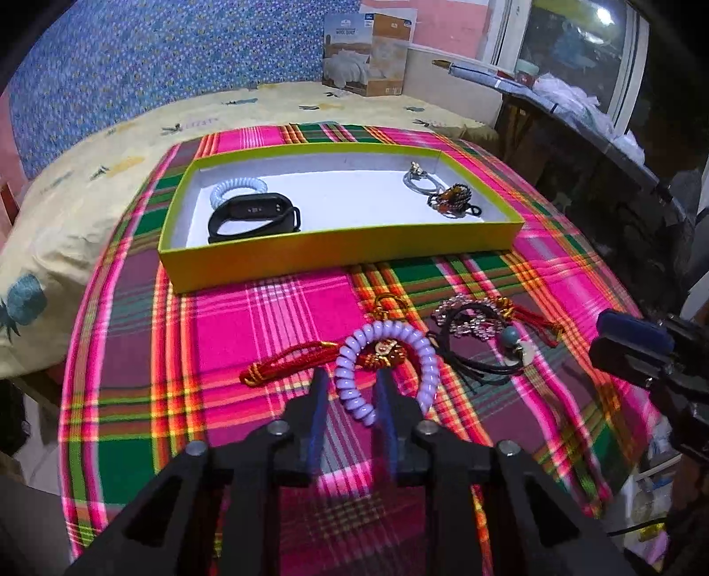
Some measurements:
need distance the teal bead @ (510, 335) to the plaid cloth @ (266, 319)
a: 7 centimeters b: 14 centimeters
b
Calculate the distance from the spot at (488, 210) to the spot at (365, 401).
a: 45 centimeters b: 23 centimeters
b
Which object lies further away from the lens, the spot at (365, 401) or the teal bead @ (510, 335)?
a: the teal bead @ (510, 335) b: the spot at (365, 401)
a
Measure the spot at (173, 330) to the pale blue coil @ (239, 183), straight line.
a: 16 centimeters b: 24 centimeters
a
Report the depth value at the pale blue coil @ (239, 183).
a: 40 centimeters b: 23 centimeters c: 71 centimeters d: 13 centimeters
b
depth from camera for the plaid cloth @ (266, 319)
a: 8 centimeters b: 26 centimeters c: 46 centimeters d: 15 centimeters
d
